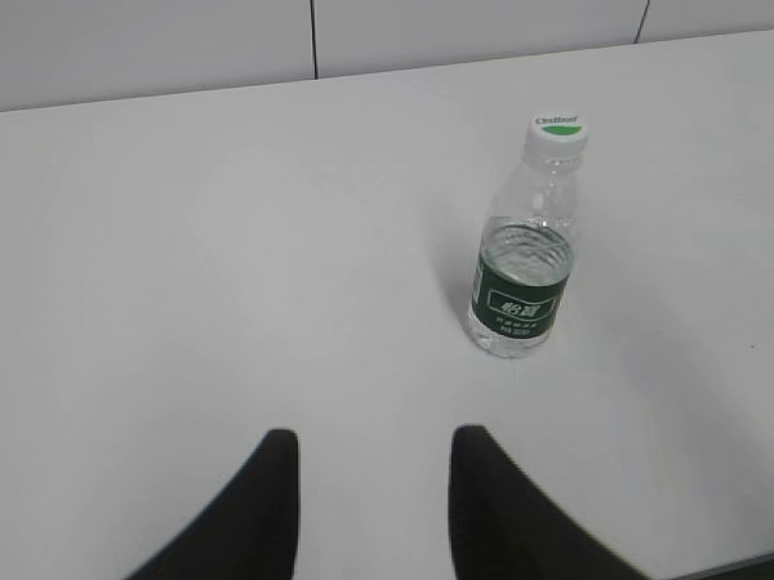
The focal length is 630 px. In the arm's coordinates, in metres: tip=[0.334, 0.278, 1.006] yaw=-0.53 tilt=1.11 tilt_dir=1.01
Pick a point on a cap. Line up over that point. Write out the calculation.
Cap: at (557, 132)
Spot straight below the gripper: below the image
Gap right in the image ≈ 0.099 m
Gap up in the image ≈ 0.226 m
Image right, in the arm's axes = (cos(yaw), sin(yaw)) = (cos(-0.53), sin(-0.53)) = (0.863, -0.506)
Image up, in the arm's axes = (-sin(yaw), cos(yaw)) = (0.506, 0.863)
Move = gap right · image right + gap up · image up = 0.099 · (0.863, -0.506) + 0.226 · (0.506, 0.863) = (0.200, 0.145) m
New position = tip + move = (0.334, 0.278) + (0.200, 0.145) = (0.534, 0.423) m
Length of the move = √(0.200² + 0.145²) = 0.247 m
Lined up before the move (within 0.02 m)? 0.247 ≥ 0.02, so no
